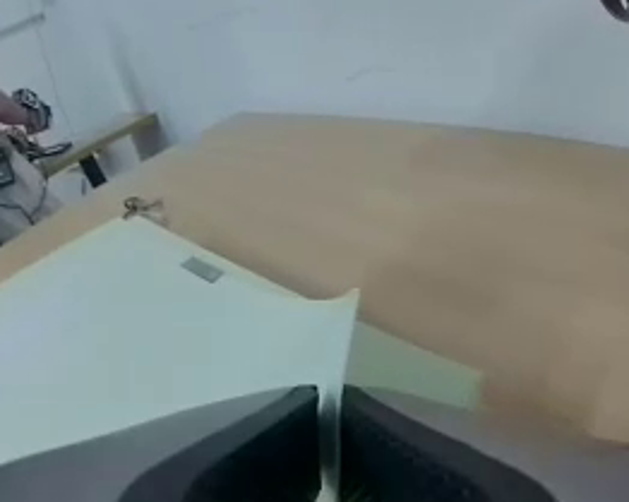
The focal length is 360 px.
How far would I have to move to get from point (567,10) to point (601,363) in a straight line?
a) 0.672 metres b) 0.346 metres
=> b
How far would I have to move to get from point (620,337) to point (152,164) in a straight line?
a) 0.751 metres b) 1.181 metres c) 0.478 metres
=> a
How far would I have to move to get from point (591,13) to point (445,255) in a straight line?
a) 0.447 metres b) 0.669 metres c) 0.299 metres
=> c
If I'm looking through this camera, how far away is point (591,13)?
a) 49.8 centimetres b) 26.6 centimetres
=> b
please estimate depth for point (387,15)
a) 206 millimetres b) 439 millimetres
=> b
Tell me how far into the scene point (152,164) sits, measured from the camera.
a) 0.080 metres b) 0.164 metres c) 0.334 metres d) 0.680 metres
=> d
